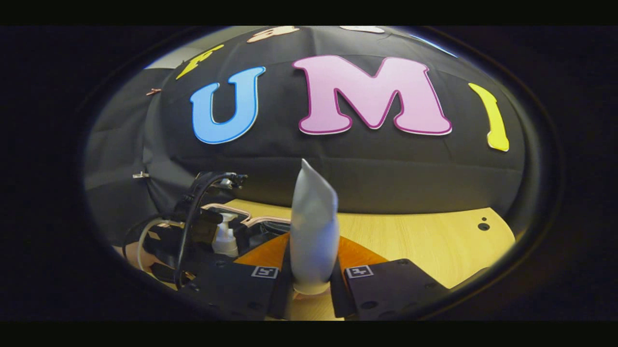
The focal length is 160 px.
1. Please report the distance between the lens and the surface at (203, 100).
About 35.4 centimeters from the camera.
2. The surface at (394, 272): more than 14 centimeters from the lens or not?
no
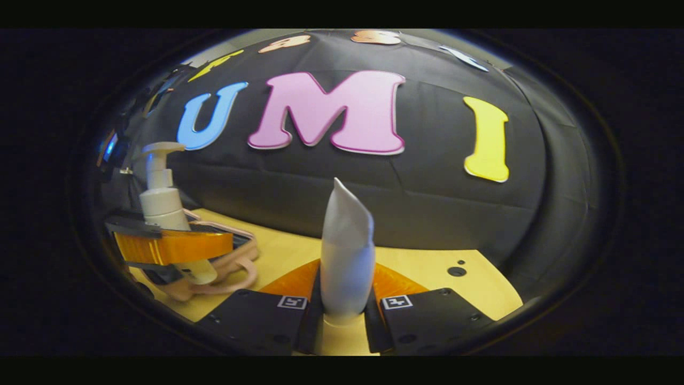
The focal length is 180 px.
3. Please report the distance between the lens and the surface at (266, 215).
About 46.7 centimeters from the camera.
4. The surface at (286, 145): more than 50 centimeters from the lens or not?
no
